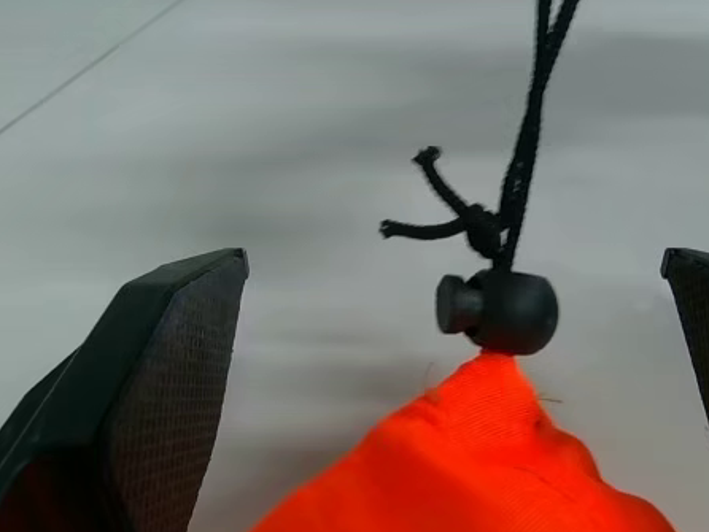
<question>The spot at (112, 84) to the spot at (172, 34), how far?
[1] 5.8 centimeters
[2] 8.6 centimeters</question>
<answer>[1] 5.8 centimeters</answer>
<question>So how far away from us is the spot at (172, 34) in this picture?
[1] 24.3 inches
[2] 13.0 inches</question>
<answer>[2] 13.0 inches</answer>
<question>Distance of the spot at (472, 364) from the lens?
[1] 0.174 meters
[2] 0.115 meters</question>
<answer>[2] 0.115 meters</answer>
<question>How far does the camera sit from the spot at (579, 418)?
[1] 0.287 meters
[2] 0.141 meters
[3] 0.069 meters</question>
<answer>[2] 0.141 meters</answer>
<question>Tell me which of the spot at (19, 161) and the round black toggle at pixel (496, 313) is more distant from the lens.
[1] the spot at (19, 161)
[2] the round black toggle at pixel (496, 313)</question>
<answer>[1] the spot at (19, 161)</answer>
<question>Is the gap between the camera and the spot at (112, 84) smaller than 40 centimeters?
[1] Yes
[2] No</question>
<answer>[1] Yes</answer>
